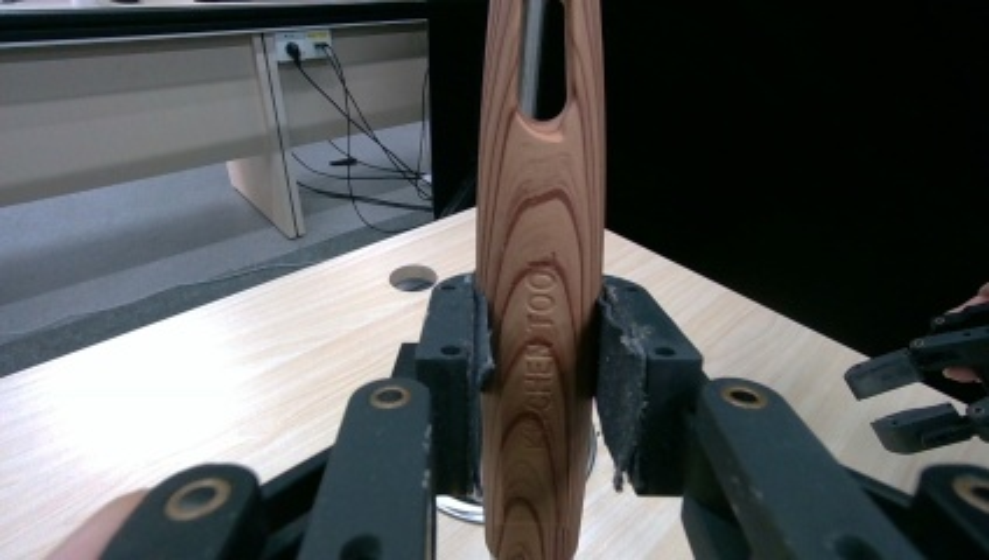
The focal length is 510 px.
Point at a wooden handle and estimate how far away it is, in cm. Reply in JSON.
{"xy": [539, 176], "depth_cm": 9.0}
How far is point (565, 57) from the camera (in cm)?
8.8
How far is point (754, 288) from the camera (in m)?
1.08
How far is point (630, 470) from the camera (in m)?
0.08
